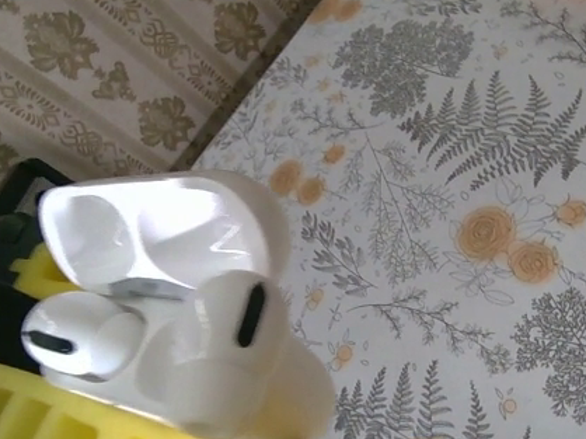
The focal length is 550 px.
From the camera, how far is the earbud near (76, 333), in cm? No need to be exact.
About 10 cm from the camera.
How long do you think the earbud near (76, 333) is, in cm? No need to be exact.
I'd guess 2 cm.
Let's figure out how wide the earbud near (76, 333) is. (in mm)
It's about 15 mm across.
